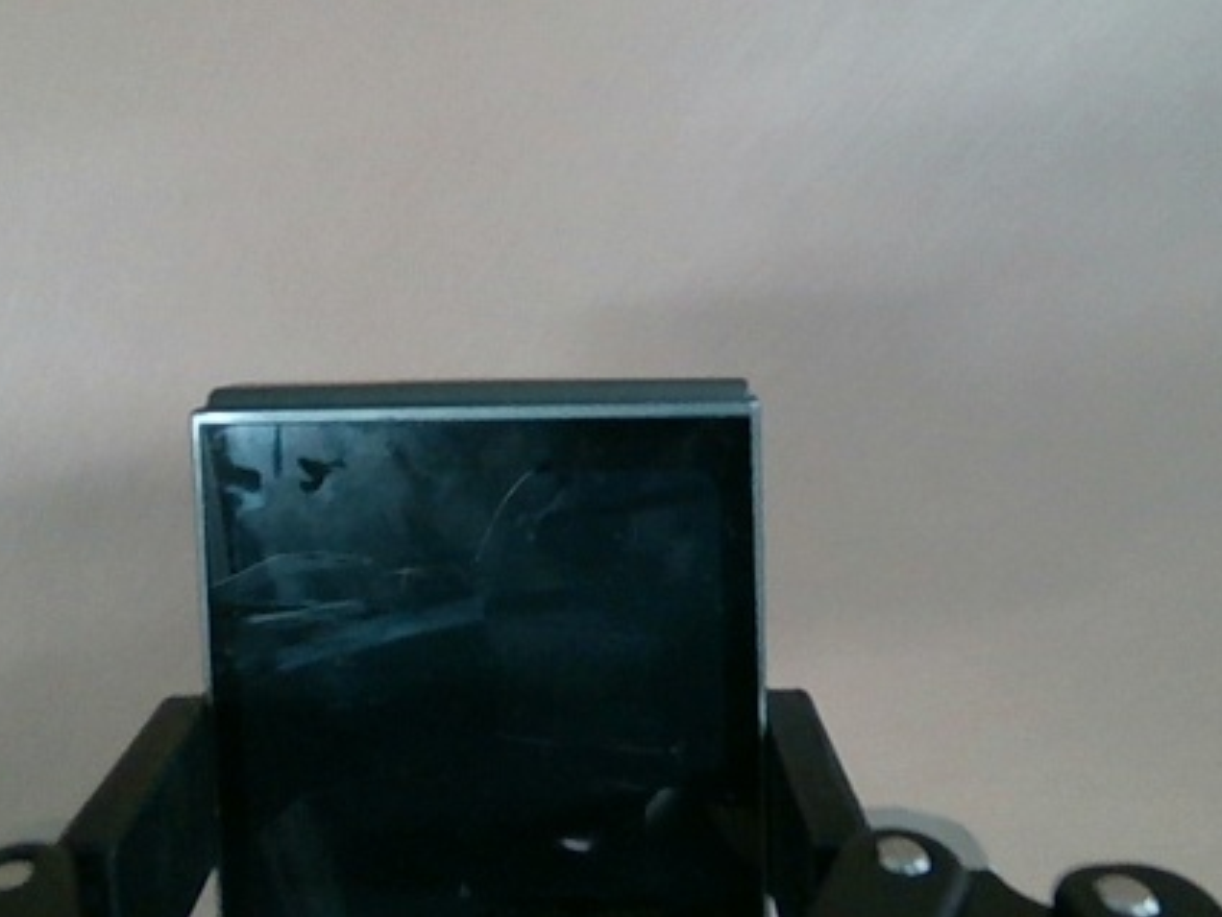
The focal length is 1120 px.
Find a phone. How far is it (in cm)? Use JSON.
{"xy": [485, 679], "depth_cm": 13.9}
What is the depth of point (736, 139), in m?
0.26
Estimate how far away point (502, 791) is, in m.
0.14
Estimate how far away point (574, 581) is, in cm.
13.8
